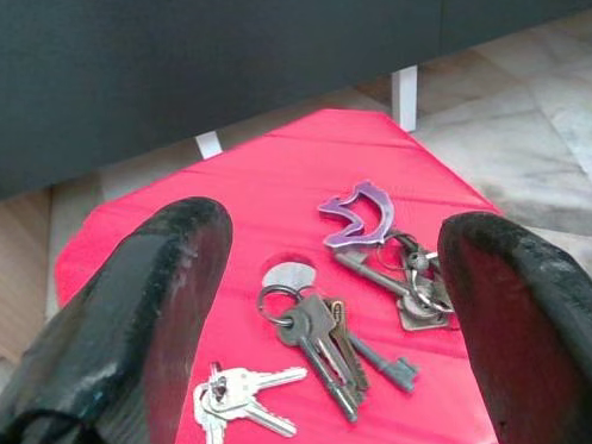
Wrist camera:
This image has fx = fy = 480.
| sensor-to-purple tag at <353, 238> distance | 28.2 centimeters |
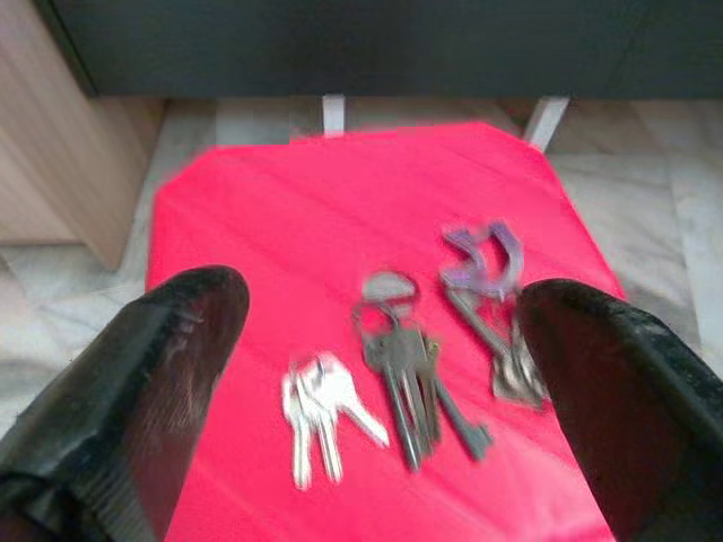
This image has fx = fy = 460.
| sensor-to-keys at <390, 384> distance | 21.6 centimeters |
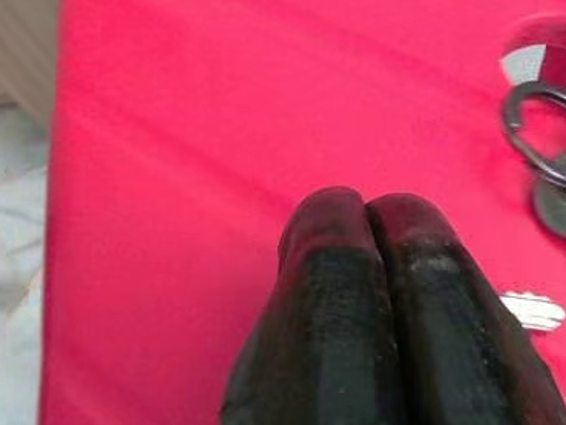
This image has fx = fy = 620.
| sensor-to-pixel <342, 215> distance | 8.6 centimeters |
